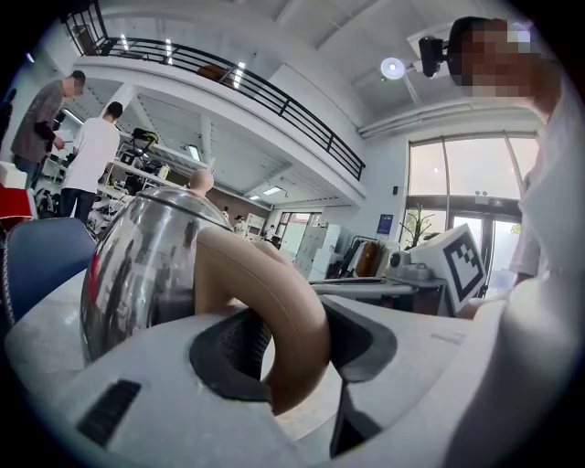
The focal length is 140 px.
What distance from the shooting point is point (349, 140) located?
10.874 ft

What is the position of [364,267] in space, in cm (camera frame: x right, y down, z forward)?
(140.0, 70.3, 247.6)

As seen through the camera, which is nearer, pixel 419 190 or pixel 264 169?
pixel 419 190

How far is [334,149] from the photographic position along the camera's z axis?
295.5 centimetres

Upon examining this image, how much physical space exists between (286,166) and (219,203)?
12.586 feet

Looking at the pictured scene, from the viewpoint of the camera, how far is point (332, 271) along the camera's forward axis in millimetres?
3085

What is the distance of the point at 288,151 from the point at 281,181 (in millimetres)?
1962

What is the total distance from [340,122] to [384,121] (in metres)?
1.220

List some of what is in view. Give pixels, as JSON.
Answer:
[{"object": "handle", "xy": [273, 311]}]

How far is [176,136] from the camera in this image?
264.6 cm

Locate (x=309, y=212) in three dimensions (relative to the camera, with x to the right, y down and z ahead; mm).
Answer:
(656, -737, 5299)

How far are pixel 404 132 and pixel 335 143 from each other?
2.117 meters

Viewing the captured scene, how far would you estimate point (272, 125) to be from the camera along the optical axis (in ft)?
6.393

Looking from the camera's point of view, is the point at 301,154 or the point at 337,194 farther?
the point at 337,194

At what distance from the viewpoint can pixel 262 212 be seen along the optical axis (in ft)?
19.784

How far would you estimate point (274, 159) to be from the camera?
306.2 cm

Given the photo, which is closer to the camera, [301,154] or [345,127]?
[301,154]

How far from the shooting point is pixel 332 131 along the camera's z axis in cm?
280.2
